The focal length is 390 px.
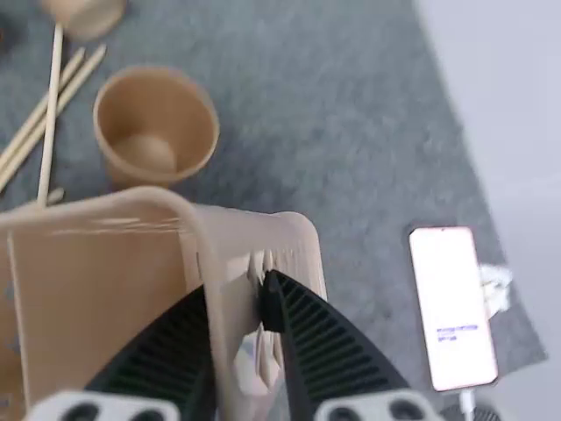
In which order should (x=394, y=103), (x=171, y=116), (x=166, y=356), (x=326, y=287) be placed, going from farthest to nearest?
(x=394, y=103) → (x=326, y=287) → (x=171, y=116) → (x=166, y=356)

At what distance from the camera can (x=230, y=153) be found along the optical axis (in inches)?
13.95

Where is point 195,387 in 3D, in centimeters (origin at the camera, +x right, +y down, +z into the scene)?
(-2.0, 3.8, 8.4)

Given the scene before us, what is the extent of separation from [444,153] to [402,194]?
9.4cm

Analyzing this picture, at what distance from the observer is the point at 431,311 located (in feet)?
1.314

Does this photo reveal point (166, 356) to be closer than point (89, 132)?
Yes

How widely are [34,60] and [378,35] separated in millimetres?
366

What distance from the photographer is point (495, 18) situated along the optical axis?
1.647ft

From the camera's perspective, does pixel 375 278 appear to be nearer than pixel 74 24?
No

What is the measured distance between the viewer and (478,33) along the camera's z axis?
515 mm

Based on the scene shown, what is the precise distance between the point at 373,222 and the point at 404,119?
0.462ft

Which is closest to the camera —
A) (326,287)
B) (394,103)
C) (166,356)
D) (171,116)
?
(166,356)

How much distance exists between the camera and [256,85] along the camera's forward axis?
38.7 centimetres

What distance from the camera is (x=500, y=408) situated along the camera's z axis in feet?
1.352

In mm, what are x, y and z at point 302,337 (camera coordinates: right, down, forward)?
(3, 32, 99)

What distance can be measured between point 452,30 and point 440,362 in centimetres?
42.2

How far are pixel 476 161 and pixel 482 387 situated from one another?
261 mm

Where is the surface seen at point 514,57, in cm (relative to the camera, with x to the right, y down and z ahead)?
(28.0, -19.0, 49.1)

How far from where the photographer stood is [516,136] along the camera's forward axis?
49.7 cm

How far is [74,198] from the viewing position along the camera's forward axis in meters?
0.291

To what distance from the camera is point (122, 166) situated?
0.234 meters

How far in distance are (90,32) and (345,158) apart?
0.831 feet

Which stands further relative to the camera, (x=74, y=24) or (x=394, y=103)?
(x=394, y=103)
